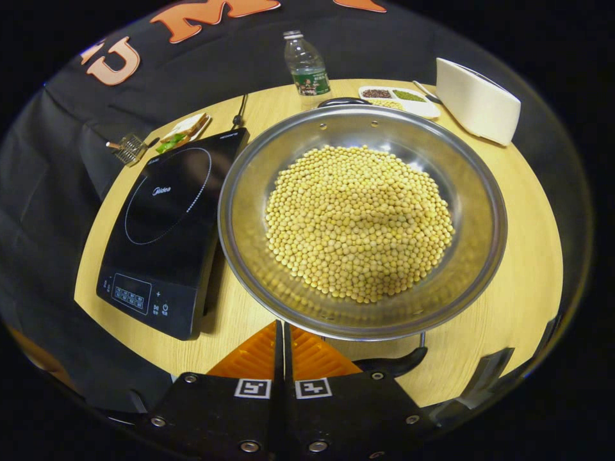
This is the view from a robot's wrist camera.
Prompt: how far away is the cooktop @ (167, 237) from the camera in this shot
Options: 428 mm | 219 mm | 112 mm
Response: 219 mm

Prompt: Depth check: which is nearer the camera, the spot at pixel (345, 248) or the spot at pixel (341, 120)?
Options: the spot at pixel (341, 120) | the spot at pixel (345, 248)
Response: the spot at pixel (345, 248)

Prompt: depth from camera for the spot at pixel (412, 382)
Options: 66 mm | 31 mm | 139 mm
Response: 139 mm

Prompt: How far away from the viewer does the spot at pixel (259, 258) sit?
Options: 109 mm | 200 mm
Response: 200 mm

